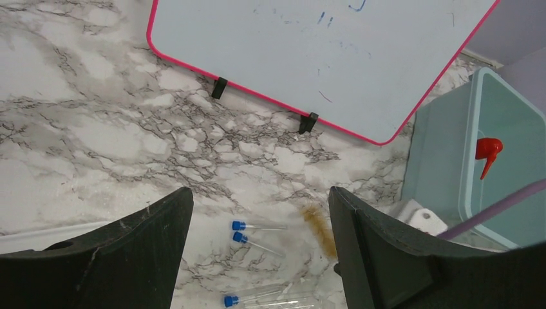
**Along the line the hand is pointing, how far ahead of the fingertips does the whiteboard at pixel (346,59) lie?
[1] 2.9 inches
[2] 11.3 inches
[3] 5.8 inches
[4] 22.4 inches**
[2]

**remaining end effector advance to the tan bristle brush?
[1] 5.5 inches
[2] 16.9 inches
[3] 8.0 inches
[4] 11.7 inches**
[1]

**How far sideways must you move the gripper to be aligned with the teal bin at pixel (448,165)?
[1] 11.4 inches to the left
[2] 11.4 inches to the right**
[2]

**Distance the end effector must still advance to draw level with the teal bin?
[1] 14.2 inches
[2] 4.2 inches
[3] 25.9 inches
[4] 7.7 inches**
[4]

